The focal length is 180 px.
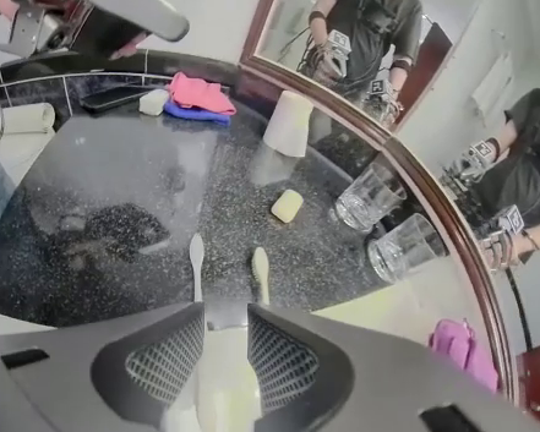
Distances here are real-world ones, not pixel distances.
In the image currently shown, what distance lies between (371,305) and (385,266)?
0.221 feet

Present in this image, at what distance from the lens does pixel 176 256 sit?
0.166 metres

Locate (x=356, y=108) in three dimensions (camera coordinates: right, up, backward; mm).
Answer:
(187, 217, -344)

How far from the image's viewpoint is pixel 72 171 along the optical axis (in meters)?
0.149

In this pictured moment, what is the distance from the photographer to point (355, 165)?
406 millimetres

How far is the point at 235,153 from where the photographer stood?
30.6 centimetres

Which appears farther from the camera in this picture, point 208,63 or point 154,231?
point 208,63

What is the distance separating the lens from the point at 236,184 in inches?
10.30

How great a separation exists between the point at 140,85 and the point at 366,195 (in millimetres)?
562

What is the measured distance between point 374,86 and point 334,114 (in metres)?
0.098

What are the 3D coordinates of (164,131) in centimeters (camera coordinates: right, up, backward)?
(-17.7, 14.9, -26.5)

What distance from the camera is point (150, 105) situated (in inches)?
10.50

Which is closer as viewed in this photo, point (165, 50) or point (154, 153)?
point (154, 153)

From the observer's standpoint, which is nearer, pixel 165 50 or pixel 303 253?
pixel 303 253

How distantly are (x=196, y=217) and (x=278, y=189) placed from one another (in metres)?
0.144

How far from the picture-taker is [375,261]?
28.7 cm

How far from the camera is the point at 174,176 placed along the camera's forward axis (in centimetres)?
22.0
